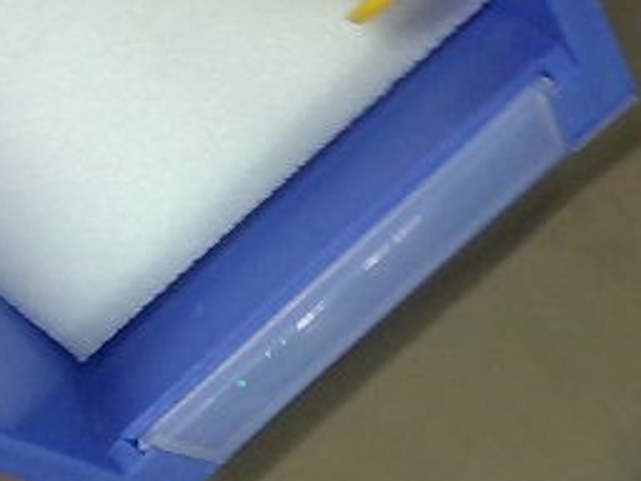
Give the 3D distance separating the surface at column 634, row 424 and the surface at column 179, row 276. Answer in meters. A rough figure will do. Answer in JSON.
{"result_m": 0.17}

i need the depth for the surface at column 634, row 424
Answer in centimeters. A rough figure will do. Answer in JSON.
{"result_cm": 40}

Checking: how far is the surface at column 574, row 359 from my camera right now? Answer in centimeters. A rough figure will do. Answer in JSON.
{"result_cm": 39}

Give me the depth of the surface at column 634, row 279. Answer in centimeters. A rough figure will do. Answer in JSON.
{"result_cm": 39}

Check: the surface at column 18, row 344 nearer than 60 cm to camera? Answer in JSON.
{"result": true}

